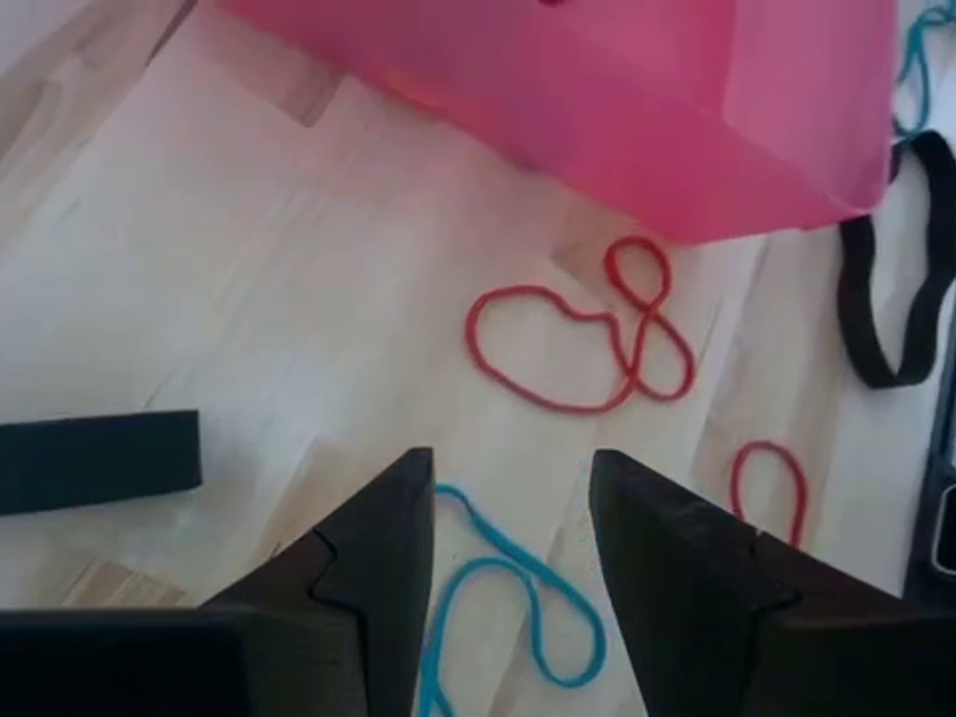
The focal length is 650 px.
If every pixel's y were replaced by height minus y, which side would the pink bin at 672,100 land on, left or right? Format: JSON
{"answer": "right"}
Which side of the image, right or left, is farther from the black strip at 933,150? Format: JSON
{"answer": "left"}
